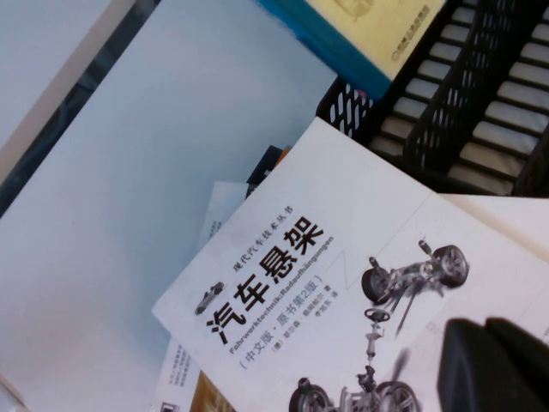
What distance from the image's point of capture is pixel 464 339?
10.4 centimetres

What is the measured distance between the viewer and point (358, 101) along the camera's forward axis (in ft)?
1.549

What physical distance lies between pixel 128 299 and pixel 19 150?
12.40 inches

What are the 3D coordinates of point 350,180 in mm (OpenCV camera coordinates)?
(53, -25, 354)

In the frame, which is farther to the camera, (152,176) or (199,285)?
(152,176)

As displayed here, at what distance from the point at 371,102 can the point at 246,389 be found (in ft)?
0.960

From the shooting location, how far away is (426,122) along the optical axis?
40.6cm

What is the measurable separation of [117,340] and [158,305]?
0.564 ft

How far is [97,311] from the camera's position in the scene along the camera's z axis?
0.538 meters

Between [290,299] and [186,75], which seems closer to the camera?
[290,299]

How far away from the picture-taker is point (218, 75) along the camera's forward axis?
614mm

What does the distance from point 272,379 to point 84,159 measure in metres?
0.421

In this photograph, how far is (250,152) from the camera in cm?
55.2

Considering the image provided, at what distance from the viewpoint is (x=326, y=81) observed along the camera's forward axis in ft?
1.825

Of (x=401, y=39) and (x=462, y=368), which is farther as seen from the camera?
(x=401, y=39)

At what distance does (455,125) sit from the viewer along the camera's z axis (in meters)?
0.449

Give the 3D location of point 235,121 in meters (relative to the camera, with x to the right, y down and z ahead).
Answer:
(-0.041, -0.106, 0.577)

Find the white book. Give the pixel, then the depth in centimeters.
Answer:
[326, 282], 33.2 centimeters
